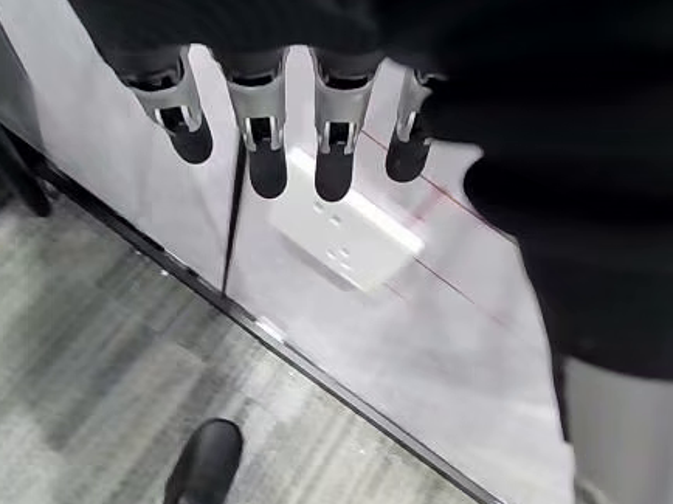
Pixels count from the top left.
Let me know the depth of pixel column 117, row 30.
Around 8.5 cm.
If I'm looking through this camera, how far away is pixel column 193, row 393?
Close to 60.5 cm.
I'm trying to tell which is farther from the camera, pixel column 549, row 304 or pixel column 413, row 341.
pixel column 413, row 341
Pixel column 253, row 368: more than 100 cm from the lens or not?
No.
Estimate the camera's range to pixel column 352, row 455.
63.2 cm from the camera.
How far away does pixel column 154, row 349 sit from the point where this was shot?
It's about 61.0 cm away.
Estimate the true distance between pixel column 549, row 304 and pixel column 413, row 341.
Just about 33.2 cm.
